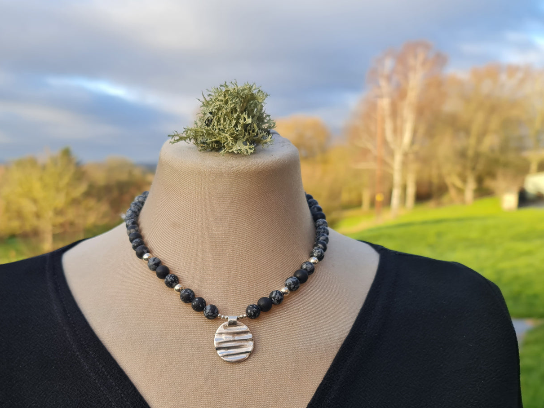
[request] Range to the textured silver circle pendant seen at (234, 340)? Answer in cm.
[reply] 37.7cm
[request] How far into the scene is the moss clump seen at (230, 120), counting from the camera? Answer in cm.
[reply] 39.4cm
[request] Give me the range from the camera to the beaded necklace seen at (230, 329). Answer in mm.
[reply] 380mm
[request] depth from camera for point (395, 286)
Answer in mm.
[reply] 424mm
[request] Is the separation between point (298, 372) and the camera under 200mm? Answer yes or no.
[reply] no
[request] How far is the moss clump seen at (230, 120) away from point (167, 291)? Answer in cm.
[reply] 12.3cm
